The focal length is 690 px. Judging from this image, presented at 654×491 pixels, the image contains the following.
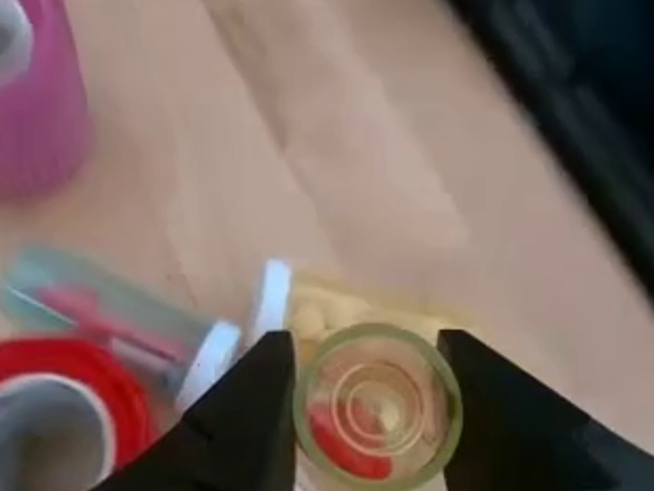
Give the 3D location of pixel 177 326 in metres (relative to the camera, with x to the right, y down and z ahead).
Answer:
(-0.046, 0.024, 0.206)

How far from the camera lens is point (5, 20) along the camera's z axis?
0.17 meters

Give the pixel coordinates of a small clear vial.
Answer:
(379, 415)

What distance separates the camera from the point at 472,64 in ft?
0.94

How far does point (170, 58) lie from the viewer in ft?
0.82

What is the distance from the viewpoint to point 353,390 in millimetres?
93

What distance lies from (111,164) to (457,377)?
16.8 centimetres

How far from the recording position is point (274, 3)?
0.27 m

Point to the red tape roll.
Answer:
(32,443)

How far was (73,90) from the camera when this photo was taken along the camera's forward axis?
196 millimetres

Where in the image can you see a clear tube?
[96, 305]

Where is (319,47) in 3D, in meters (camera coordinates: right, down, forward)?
(-0.003, -0.077, 0.269)

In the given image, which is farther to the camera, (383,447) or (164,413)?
(164,413)

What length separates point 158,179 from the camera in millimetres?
227

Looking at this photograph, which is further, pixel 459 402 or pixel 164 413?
pixel 164 413

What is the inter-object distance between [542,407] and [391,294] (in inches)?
5.88

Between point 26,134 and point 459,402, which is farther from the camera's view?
point 26,134

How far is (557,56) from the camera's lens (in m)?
0.28

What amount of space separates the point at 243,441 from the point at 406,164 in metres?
0.20

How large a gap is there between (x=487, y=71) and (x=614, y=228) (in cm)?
8.1
